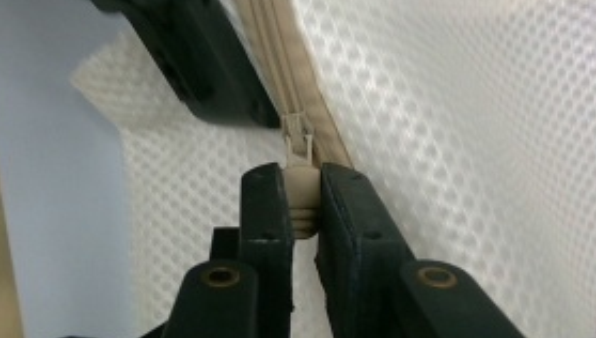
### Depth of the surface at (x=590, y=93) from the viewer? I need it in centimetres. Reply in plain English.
The camera sees the surface at (x=590, y=93) at a depth of 16.0 centimeters.

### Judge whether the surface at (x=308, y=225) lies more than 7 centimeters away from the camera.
yes

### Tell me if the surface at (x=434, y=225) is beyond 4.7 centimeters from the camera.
yes

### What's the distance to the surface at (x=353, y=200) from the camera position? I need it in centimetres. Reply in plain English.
From the look of it, the surface at (x=353, y=200) is 8.2 centimeters from the camera.

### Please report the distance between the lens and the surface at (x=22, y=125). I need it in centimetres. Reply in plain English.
The range from the camera to the surface at (x=22, y=125) is 14.7 centimeters.

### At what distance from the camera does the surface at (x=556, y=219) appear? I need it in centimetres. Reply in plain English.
The scene depth at the surface at (x=556, y=219) is 15.5 centimeters.

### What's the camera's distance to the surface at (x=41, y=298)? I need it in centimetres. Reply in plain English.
The surface at (x=41, y=298) is at a depth of 14.0 centimeters.

